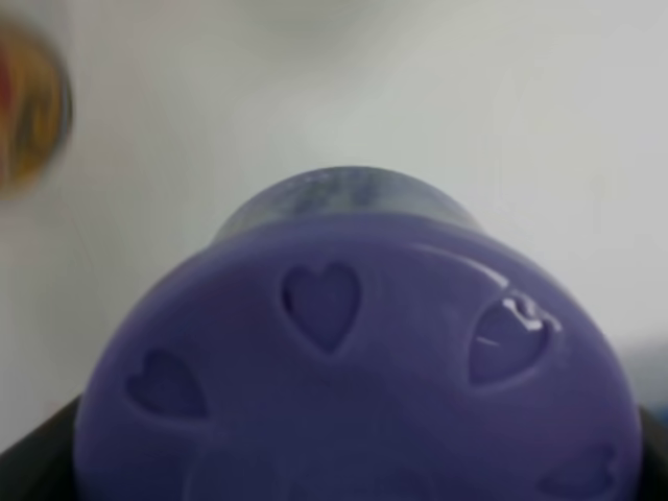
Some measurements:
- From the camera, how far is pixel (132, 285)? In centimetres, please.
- About 25.8 centimetres from the camera.
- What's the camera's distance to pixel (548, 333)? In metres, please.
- Somewhere near 0.074 metres.
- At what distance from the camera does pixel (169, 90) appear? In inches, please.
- Looks like 9.6 inches.
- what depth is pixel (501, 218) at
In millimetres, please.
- Looks like 264 millimetres.
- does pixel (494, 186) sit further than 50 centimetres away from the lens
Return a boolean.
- false
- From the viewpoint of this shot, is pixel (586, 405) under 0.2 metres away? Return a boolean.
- true
